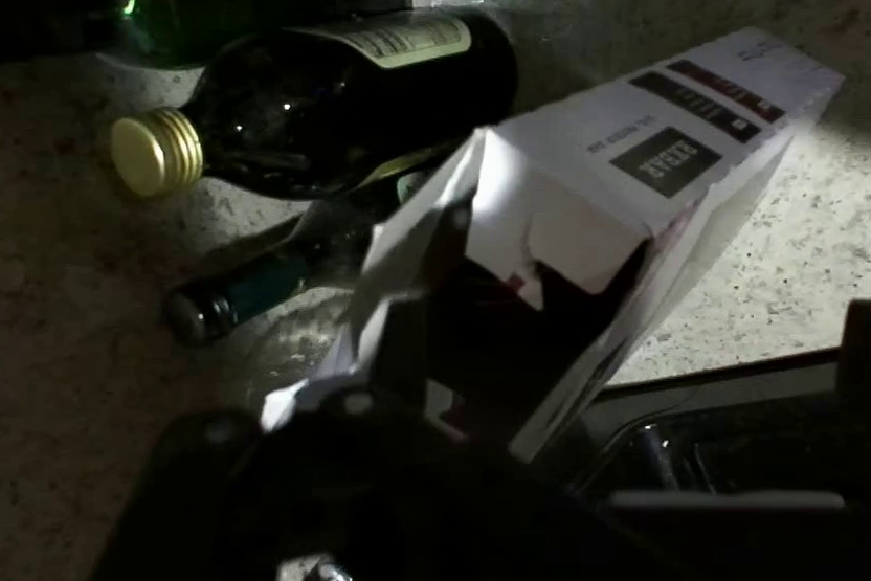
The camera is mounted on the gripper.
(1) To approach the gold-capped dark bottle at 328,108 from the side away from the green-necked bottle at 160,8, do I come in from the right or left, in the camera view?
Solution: right
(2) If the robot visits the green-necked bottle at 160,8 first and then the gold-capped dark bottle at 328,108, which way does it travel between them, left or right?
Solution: right
